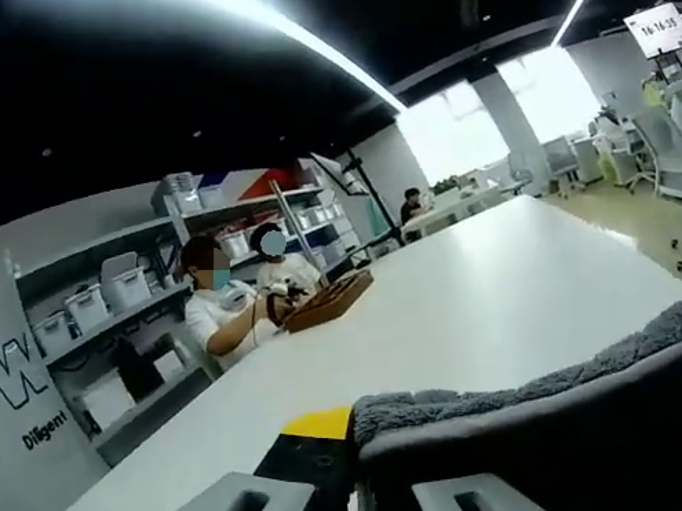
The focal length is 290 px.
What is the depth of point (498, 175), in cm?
480.5
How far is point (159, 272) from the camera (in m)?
2.454
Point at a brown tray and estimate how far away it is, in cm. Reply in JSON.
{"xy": [332, 302], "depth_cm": 94.8}
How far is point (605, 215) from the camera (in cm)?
234.3
